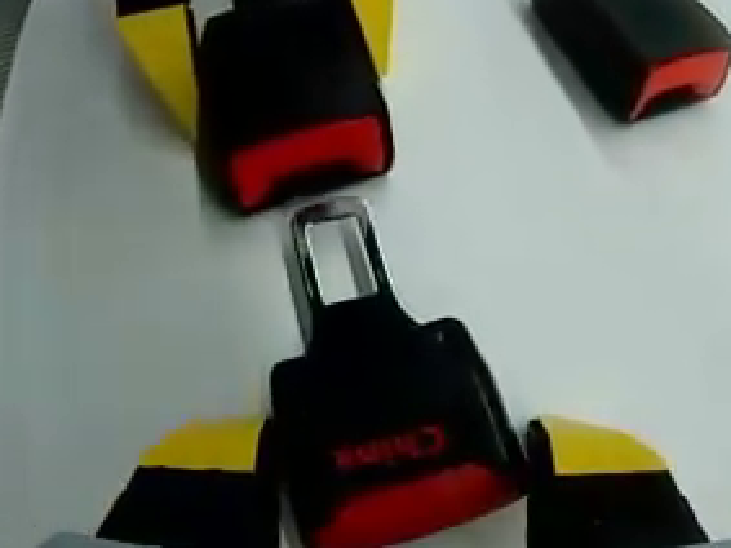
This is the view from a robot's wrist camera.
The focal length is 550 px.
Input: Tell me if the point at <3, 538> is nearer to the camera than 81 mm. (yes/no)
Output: no
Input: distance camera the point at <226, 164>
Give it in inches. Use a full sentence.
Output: The point at <226, 164> lies at roughly 5.7 in from the camera.
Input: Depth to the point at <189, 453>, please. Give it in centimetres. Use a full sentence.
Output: Seen from the camera, the point at <189, 453> lies at a depth of 9.5 cm.
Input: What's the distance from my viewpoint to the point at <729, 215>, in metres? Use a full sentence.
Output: The camera is separated from the point at <729, 215> by 0.148 m.
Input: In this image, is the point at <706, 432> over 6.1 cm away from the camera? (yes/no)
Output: yes
